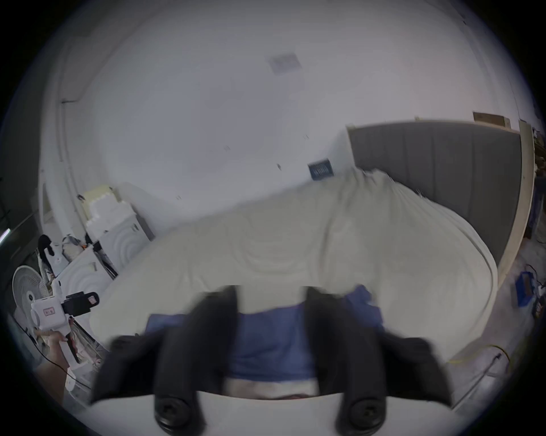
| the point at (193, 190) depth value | 132.5 centimetres. |
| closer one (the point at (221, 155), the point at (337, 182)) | The point at (337, 182). |
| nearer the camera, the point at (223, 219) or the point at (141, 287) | The point at (141, 287). |
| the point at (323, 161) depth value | 119.0 centimetres. |
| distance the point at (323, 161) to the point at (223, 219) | 88.6 centimetres. |
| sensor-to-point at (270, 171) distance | 124.4 centimetres. |
